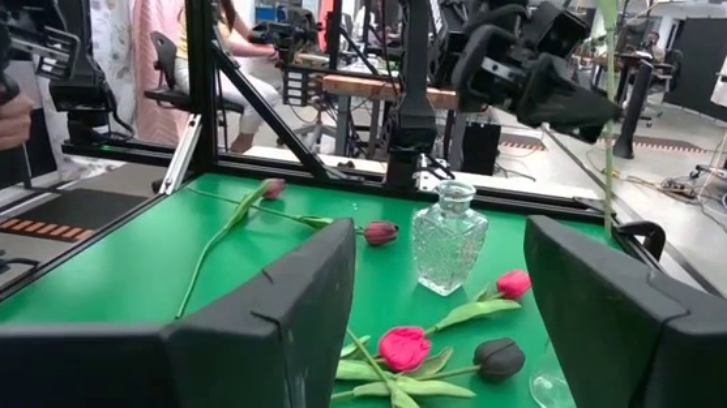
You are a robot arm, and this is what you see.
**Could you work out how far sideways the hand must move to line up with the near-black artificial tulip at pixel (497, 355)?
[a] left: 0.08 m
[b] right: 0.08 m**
b

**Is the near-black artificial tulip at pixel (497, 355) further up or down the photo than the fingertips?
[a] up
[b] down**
b

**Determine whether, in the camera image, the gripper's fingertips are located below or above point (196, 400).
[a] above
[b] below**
a

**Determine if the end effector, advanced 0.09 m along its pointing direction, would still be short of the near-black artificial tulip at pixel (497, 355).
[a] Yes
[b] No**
a

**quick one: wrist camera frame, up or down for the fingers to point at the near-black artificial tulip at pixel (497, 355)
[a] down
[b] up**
a

